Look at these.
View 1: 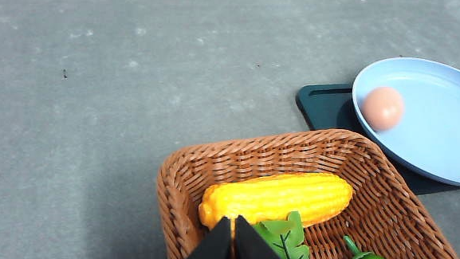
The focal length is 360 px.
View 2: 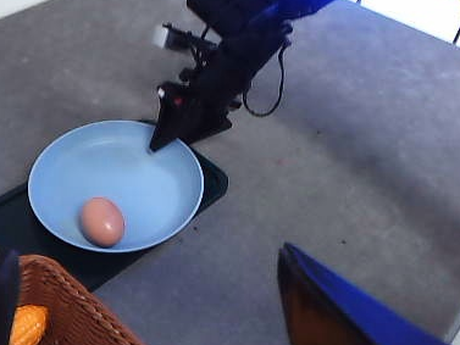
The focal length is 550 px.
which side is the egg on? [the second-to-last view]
Right.
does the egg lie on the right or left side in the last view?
Left.
